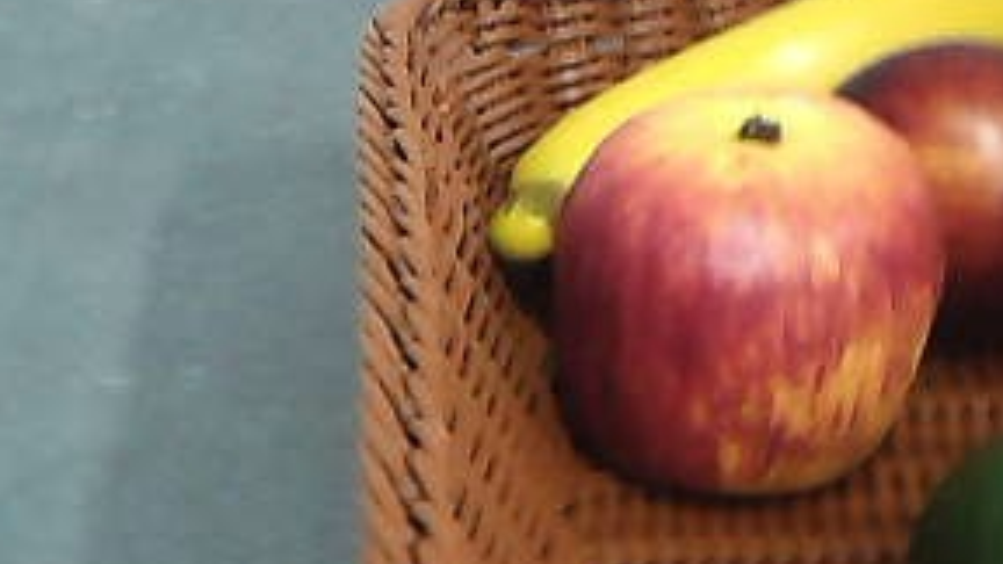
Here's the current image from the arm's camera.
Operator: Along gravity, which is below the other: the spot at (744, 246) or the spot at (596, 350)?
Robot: the spot at (596, 350)
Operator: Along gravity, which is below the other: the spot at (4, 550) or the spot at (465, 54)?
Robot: the spot at (4, 550)
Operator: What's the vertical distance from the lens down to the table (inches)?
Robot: about 8.1 in
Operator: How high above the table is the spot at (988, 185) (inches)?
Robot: about 2.1 in
